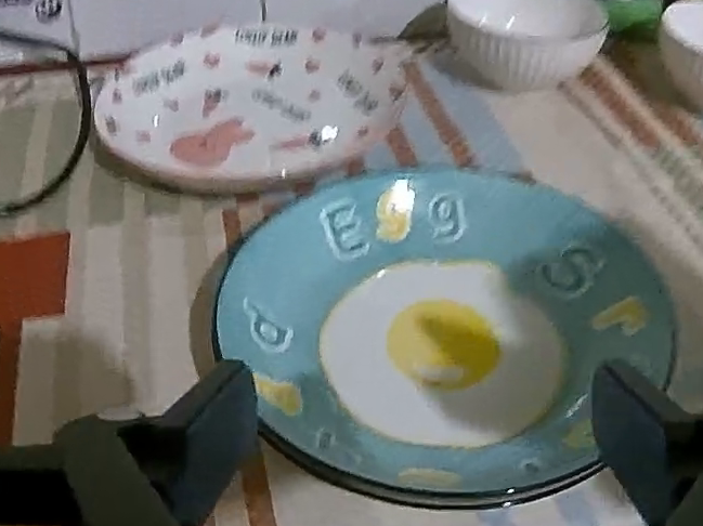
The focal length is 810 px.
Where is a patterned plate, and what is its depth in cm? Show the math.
Position in the image: (420, 327)
Edge pixels: (216, 338), (674, 338)
Span in the image = 674 − 216 = 458 px
Real span ≈ 19.4 cm
Depth = focal length × real span / span in the image = 810 × 19.4 / 458 = 34.3 cm
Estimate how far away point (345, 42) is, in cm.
56.2
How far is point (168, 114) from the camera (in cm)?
52.0
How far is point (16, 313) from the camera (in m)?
0.374
